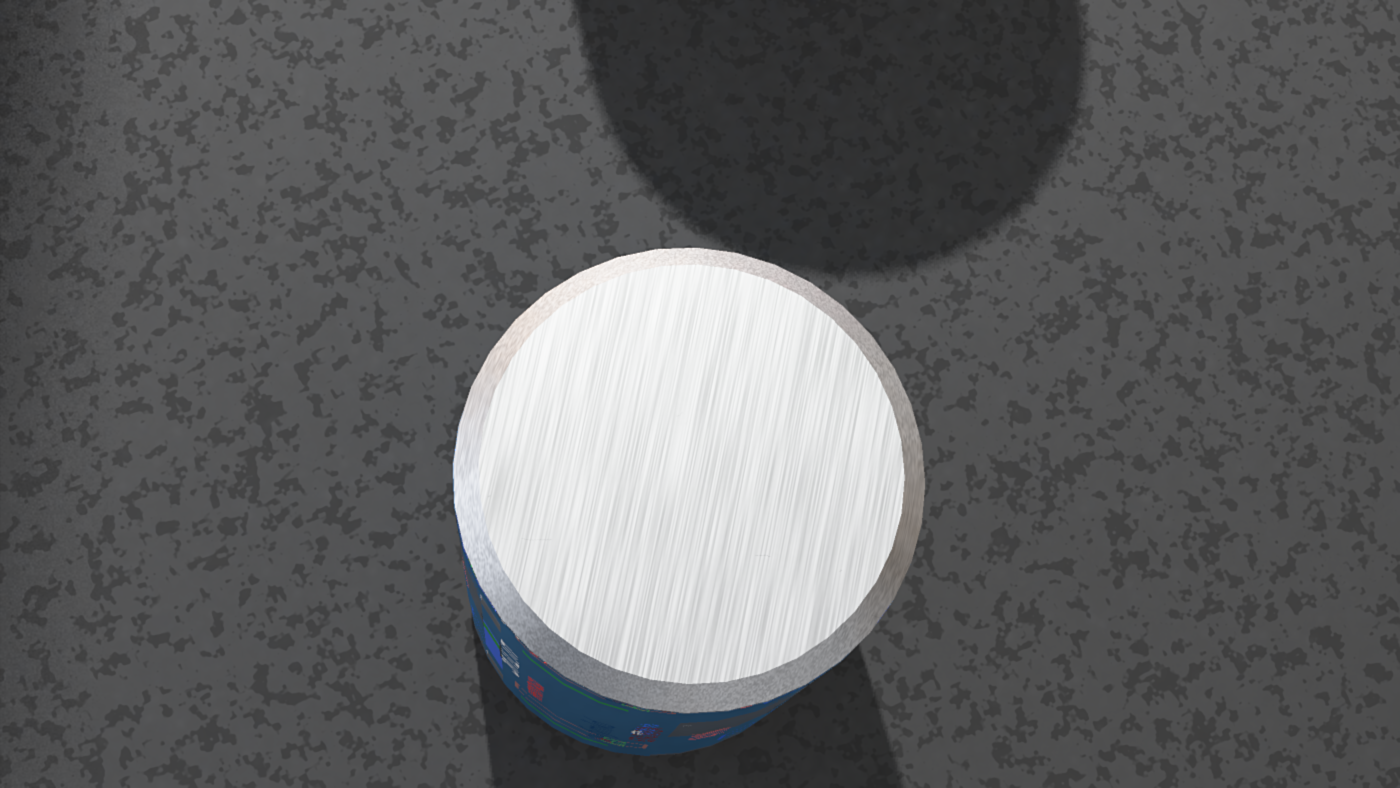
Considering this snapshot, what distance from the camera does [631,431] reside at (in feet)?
1.09

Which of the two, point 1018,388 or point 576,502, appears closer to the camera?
point 576,502

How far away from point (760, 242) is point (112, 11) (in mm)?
146

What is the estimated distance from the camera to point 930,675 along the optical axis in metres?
0.44

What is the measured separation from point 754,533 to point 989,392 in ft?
0.45

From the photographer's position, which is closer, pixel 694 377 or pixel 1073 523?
pixel 694 377

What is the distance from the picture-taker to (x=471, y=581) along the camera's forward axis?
35.2 cm

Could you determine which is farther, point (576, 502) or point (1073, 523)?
point (1073, 523)

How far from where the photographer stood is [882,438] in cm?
33.5

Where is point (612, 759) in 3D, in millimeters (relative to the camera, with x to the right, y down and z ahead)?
(-17, 73, 429)

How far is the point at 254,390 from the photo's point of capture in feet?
1.44

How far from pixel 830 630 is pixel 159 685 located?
161 millimetres

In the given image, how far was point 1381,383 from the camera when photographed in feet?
1.51

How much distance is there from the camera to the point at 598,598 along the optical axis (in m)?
0.33

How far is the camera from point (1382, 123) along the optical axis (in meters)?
0.47

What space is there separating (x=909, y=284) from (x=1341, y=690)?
0.12 metres

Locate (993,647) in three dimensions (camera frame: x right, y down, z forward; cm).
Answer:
(6.0, 5.2, 44.1)

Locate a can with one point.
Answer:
(681,497)
